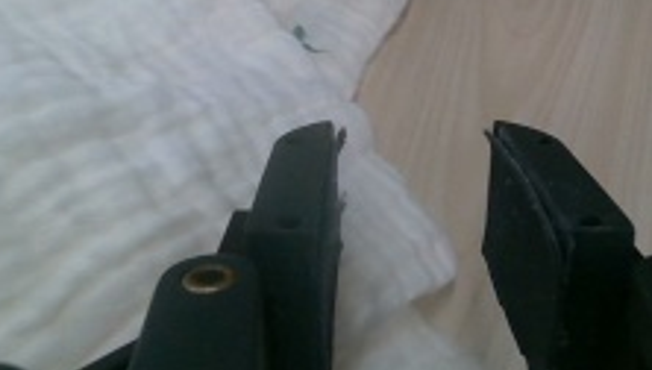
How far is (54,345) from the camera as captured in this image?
12.7 cm

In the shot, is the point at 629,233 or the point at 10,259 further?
the point at 10,259

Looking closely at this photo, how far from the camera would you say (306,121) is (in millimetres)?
164

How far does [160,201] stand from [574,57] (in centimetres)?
13.6

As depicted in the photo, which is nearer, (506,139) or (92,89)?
(506,139)

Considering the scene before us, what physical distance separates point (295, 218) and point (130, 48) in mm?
107

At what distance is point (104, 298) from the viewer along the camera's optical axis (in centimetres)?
13.3

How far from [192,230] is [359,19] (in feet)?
0.281

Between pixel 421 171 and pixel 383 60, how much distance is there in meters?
0.038

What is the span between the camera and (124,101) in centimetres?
15.6

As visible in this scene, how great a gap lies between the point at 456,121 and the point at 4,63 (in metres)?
0.118

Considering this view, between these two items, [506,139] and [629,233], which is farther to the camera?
[506,139]

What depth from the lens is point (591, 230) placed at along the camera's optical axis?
72mm

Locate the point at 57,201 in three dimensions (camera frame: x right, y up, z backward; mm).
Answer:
(-58, -3, -141)

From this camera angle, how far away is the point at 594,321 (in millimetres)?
76

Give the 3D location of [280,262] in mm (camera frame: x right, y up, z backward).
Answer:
(-5, -9, -74)

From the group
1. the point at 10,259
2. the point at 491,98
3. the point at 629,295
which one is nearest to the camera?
the point at 629,295

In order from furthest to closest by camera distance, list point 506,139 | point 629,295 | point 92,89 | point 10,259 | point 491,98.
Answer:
point 491,98 → point 92,89 → point 10,259 → point 506,139 → point 629,295

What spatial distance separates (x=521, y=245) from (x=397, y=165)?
8.0cm

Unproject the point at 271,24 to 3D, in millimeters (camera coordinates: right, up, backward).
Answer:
(-15, 45, -177)

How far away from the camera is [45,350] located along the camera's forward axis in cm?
12.6

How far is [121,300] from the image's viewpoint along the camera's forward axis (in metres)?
0.134

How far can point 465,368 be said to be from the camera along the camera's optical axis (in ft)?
0.468
